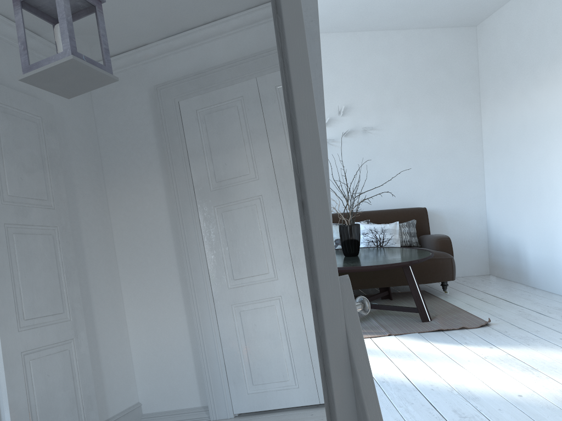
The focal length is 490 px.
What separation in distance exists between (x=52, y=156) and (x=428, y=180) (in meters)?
5.36

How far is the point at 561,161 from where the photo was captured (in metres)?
4.18

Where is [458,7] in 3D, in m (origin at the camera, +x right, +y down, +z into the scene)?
(1.78, -2.12, 4.87)

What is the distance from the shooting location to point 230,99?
0.61 m

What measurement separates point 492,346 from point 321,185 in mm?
2853

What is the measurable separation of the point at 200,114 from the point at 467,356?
2809 mm

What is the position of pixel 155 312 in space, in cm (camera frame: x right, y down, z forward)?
(-13, 10, 52)

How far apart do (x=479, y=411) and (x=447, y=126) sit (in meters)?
3.92

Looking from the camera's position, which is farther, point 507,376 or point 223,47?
point 507,376

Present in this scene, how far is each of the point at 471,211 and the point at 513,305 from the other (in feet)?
5.44

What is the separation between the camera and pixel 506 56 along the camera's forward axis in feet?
16.1

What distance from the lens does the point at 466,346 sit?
311 centimetres

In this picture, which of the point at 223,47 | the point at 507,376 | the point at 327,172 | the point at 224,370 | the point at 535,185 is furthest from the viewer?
the point at 535,185

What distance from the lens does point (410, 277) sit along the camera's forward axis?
149 inches

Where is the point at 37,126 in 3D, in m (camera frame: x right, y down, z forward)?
(-0.23, -0.09, 0.46)

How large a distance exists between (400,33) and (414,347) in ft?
12.1

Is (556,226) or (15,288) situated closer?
(15,288)

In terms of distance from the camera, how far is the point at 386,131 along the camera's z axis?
17.8 feet

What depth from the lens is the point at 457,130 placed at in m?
5.48

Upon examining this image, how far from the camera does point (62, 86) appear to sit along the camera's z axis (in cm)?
48

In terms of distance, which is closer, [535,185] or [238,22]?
[238,22]

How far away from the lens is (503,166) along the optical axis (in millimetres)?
5109

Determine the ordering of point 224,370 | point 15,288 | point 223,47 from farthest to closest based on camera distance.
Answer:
point 223,47 > point 224,370 > point 15,288
